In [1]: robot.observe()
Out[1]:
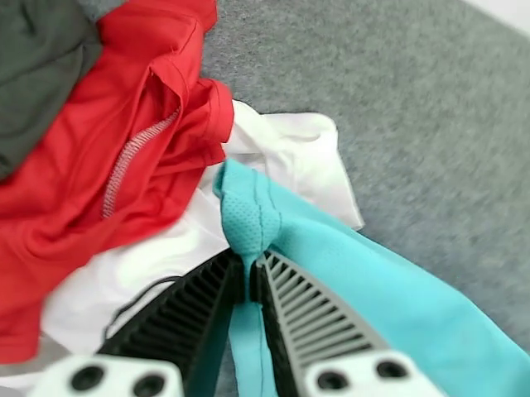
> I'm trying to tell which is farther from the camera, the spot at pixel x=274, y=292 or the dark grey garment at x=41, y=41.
The dark grey garment at x=41, y=41.
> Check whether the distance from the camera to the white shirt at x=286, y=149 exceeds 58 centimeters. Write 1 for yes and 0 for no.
0
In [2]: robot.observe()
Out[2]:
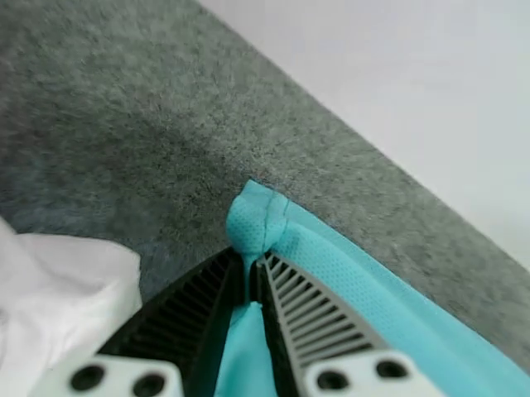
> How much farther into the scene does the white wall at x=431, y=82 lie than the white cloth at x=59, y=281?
~8.7 centimeters.
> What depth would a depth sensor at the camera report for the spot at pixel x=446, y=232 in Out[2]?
~28.1 centimeters.
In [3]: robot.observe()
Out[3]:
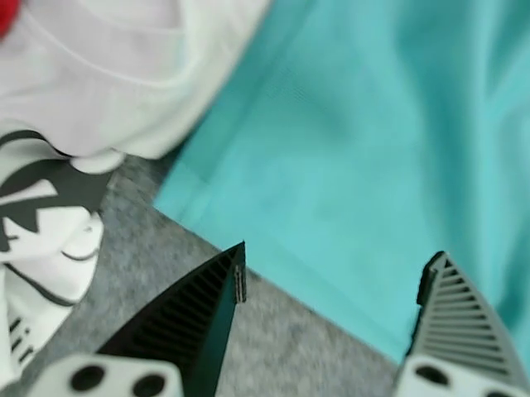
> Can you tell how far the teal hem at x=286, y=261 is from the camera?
~17.3 centimeters.
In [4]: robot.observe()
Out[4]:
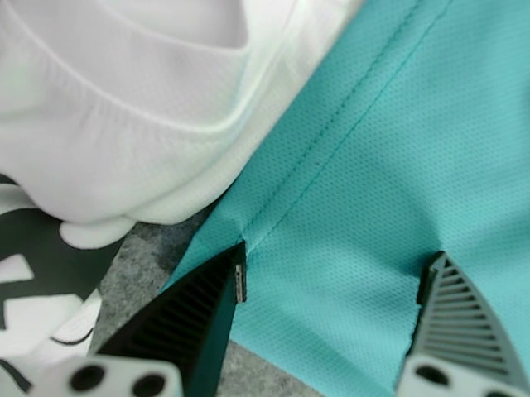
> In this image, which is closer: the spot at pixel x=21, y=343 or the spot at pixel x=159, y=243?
The spot at pixel x=21, y=343.
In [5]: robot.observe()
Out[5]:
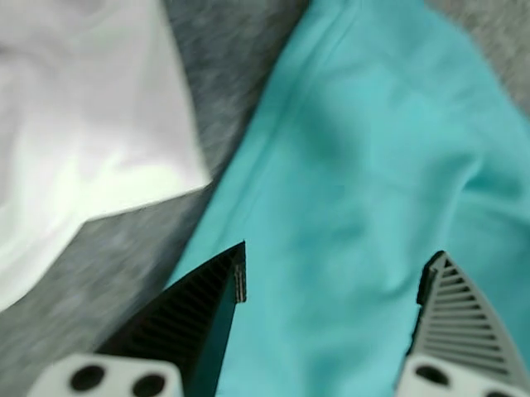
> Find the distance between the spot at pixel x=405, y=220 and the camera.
~16.9 centimeters.
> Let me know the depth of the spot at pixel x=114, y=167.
~14.3 centimeters.
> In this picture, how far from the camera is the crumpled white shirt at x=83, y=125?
~13.5 centimeters.
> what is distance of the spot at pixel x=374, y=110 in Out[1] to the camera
~30.0 centimeters.
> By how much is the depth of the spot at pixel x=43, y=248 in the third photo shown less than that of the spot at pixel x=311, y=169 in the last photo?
2.5 centimeters.
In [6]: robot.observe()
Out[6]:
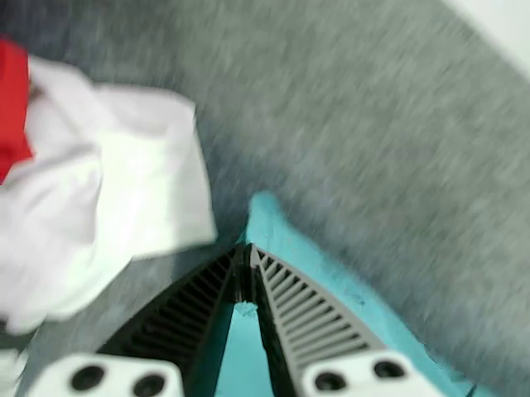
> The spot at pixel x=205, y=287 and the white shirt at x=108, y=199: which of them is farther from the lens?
The white shirt at x=108, y=199.
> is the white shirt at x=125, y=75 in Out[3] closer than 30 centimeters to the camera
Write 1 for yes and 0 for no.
1
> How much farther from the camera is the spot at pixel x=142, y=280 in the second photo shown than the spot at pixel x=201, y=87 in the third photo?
5.2 centimeters.
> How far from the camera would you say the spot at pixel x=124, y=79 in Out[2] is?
~22.0 centimeters.
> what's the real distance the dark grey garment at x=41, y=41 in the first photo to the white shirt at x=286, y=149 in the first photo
~16.7 centimeters.
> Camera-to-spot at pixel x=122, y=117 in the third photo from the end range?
~7.9 centimeters.
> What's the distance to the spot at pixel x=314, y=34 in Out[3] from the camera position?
~15.3 centimeters.
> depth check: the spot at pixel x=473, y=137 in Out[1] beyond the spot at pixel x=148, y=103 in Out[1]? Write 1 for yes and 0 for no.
1
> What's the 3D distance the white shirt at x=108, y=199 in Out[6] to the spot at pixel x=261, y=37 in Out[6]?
~13.2 centimeters.
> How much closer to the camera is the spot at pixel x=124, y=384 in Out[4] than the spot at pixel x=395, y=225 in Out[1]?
20.8 centimeters.
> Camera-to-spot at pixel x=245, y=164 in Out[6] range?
~23.7 centimeters.
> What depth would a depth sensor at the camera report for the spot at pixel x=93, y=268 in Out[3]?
~16.0 centimeters.
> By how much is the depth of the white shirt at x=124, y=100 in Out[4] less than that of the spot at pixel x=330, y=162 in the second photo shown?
18.2 centimeters.
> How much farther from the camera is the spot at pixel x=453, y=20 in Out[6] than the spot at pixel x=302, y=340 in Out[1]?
16.7 centimeters.
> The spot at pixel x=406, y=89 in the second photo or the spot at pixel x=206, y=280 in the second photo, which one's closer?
The spot at pixel x=206, y=280 in the second photo.
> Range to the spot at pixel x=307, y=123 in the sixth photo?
~24.1 centimeters.
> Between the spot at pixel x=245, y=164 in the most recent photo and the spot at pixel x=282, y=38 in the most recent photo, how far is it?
~8.1 centimeters.
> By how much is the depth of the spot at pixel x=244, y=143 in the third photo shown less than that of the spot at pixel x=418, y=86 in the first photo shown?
14.7 centimeters.
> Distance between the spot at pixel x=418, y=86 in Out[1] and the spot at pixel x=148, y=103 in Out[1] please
~21.6 centimeters.
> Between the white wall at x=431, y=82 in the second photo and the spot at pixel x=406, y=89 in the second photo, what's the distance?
~1.6 centimeters.
